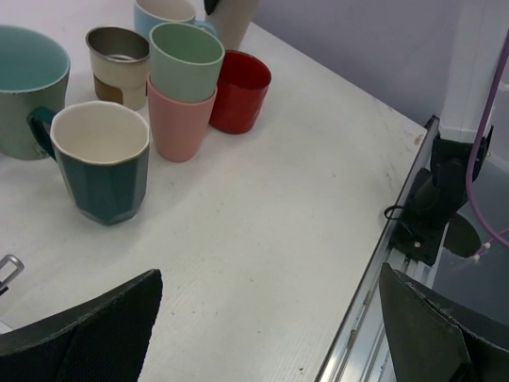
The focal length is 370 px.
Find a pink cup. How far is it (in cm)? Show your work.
Location: (177, 123)
Opposite edges: (149, 118), (206, 127)
Size in pixels = √((206 − 149)² + (127 − 118)²) = 58 px
Actual size ≈ 6.6 cm
Distance = focal length × actual size ÷ size in pixels = 370 × 6.6 ÷ 58 = 42.1 cm
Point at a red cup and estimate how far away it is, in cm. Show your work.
Location: (244, 77)
Opposite edges: (230, 132), (250, 56)
Size in pixels = √((250 − 230)² + (132 − 56)²) = 79 px
Actual size ≈ 11.5 cm
Distance = focal length × actual size ÷ size in pixels = 370 × 11.5 ÷ 79 = 53.9 cm
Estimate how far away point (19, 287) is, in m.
0.34
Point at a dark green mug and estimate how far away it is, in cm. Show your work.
Location: (98, 141)
Opposite edges: (75, 104), (138, 208)
Size in pixels = √((138 − 75)² + (208 − 104)²) = 122 px
Actual size ≈ 11.6 cm
Distance = focal length × actual size ÷ size in pixels = 370 × 11.6 ÷ 122 = 35.2 cm
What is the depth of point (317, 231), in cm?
49.4
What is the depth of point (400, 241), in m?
0.52
